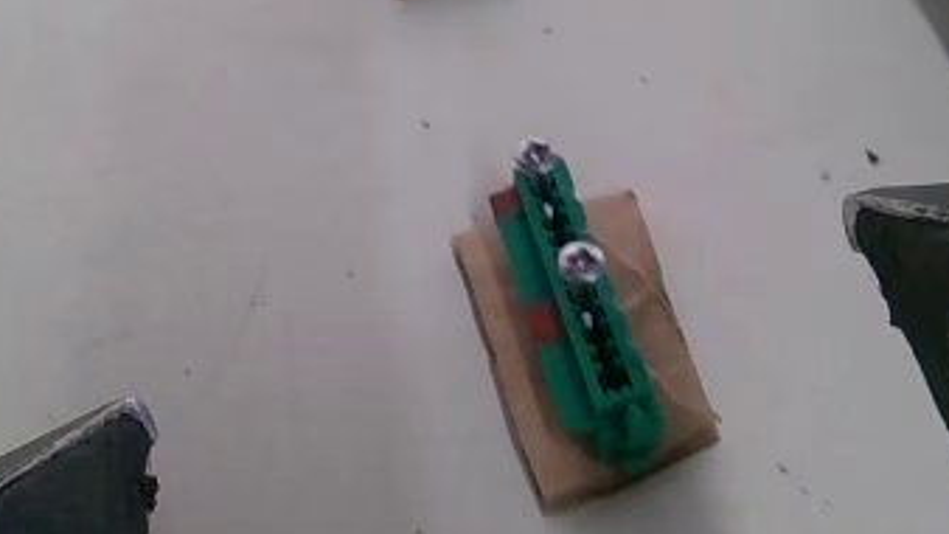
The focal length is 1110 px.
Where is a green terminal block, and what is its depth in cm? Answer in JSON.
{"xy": [596, 375], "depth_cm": 14.7}
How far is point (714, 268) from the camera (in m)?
0.17
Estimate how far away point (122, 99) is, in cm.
18.8
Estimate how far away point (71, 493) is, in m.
0.09
